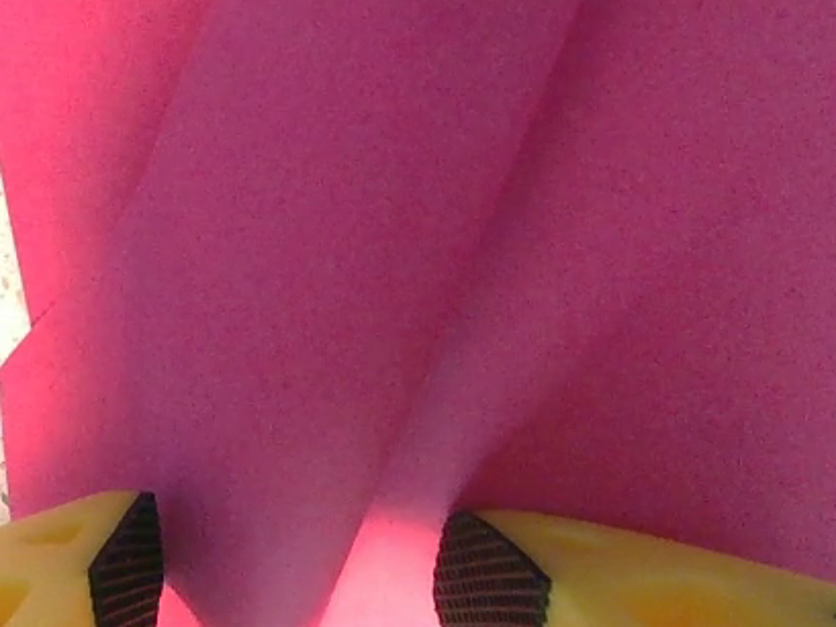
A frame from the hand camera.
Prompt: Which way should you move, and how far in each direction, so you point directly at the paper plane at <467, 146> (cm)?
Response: Right 1.3 cm and up 4.7 cm.

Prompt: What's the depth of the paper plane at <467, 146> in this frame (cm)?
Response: 7.4 cm.

